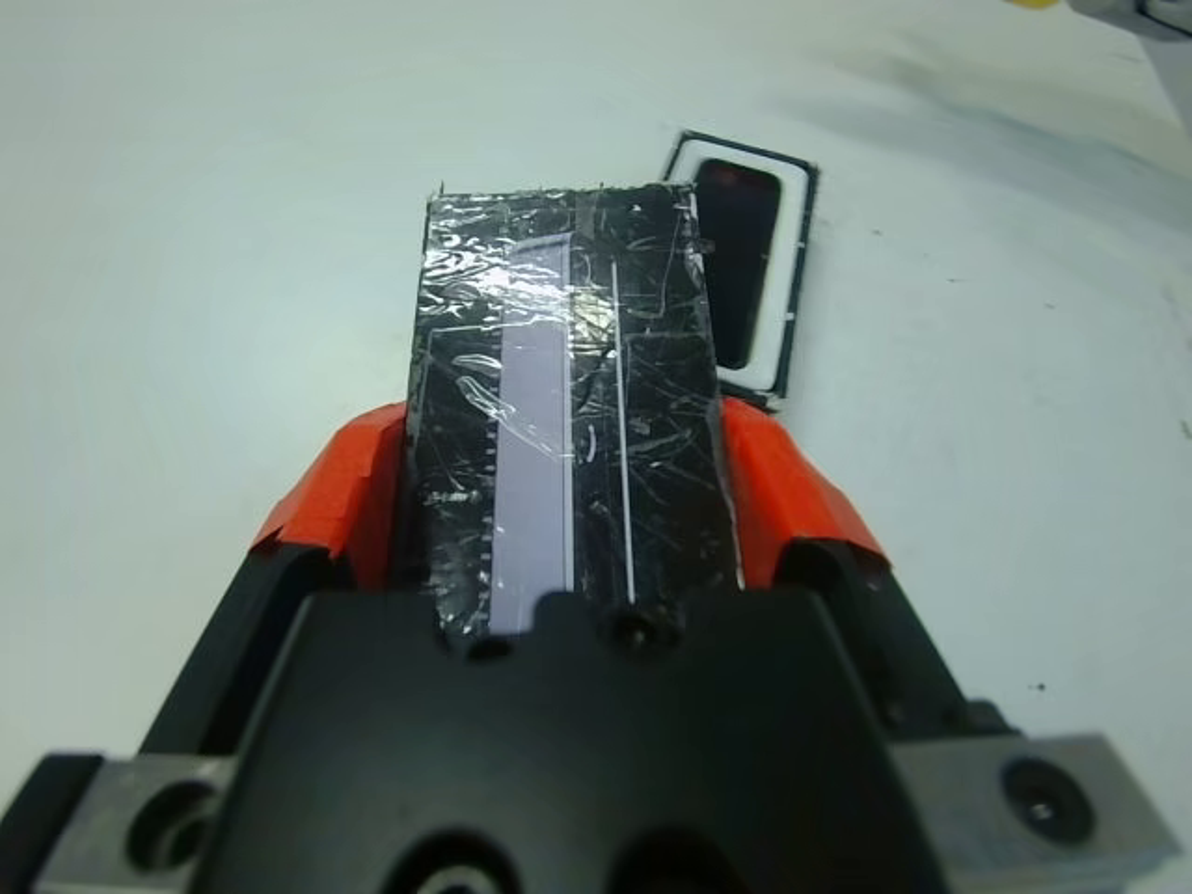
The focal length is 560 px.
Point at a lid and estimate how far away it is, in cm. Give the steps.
Position in the image: (561, 401)
Opposite edges: (408, 427), (717, 393)
Size in the image = √((717 − 408)² + (427 − 393)²) = 311 px
Real size ≈ 6.2 cm
Distance from the camera = focal length × real size / size in the image = 560 × 6.2 / 311 = 11.2 cm
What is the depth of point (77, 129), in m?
0.217
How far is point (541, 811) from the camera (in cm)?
4.3
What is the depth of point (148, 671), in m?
0.121
